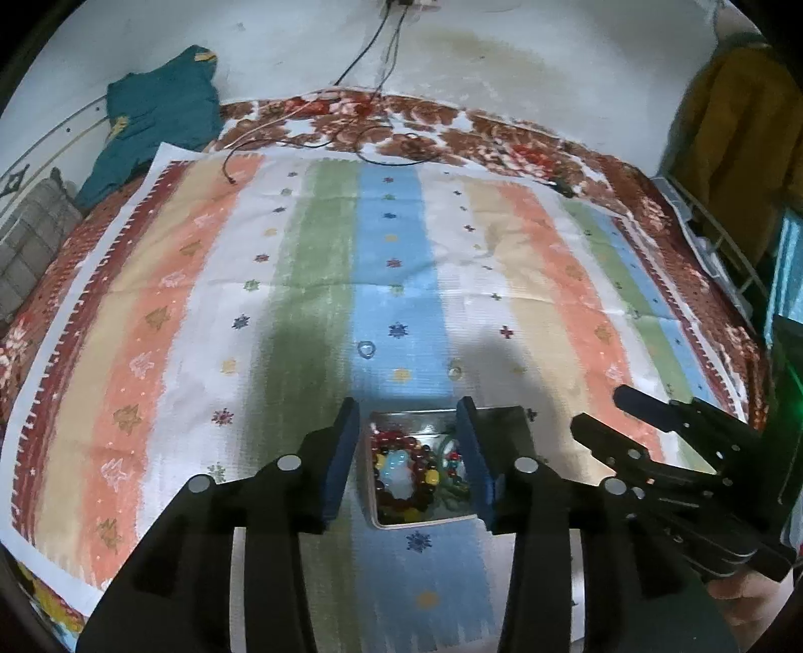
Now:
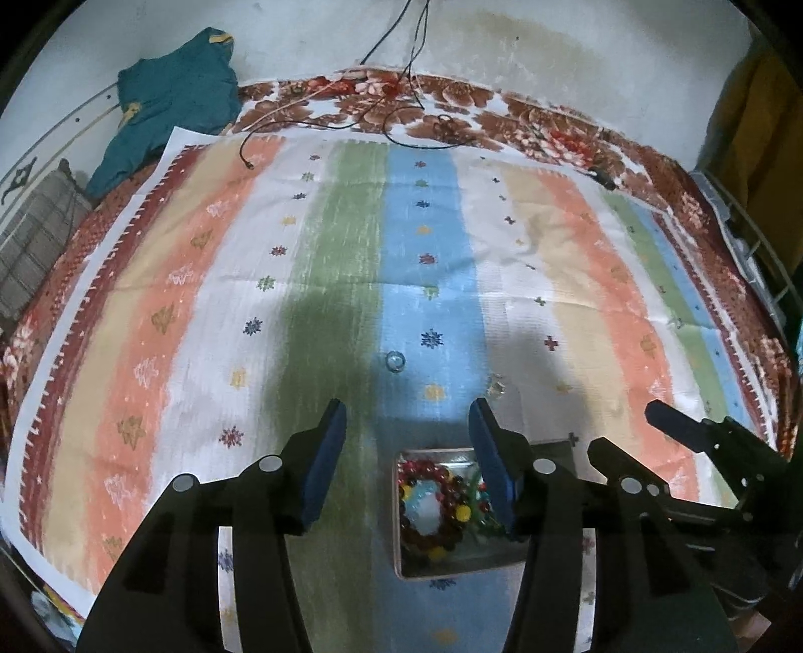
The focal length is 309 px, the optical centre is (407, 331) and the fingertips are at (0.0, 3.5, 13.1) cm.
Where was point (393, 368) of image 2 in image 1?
[365, 355]
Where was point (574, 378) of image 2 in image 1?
[529, 362]
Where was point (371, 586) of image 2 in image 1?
[353, 550]
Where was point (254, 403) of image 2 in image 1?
[243, 387]
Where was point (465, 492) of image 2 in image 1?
[432, 459]
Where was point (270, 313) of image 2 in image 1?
[256, 311]
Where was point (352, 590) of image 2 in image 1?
[335, 554]
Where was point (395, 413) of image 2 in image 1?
[368, 393]
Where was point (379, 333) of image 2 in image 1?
[352, 326]
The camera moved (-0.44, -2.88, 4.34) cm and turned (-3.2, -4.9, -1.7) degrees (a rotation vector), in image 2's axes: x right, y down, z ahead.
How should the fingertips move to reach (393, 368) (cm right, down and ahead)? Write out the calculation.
Match in image 1: (365, 355)
Lens distortion: small
Corrected for the turn = (365, 355) rotated by (3.2, 4.9, 1.7) degrees = (391, 337)
Shift in y = 337 - 368 = -31 px
Pixels from centre = 337 - 331 = 6 px
Depth = (focal length · move down - pixels from centre · move ahead) / shift = (309 · (-2.88) - 6 · 4.34) / (-31) = (-889.92 - 26.04) / (-31) = -915.96 / (-31) = 29.5 cm
Right of the camera = (x - centre x) · depth / focal length = (393 - 407) · 29.5 / 309 = -1.3 cm
Down from the camera = (y - centre y) · depth / focal length = (368 - 331) · 29.5 / 309 = 3.5 cm
From the fingertips = (right, down, depth) - fingertips = (-1.3, 3.5, 29.5) - (0.0, 3.5, 13.1) = (-1.3, 0.0, 16.4) cm
Between the fingers? no
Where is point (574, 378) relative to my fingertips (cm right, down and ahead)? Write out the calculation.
Match in image 1: (529, 362)
Lens distortion: too large to triangulate
Depth by eye ≈ 30.6 cm
Right of the camera ≈ 18.6 cm
Down from the camera ≈ 5.3 cm
From the fingertips = (right, down, depth) - fingertips = (18.6, 5.3, 30.6) - (0.0, 3.5, 13.1) = (18.6, 1.8, 17.5) cm
Between the fingers? no
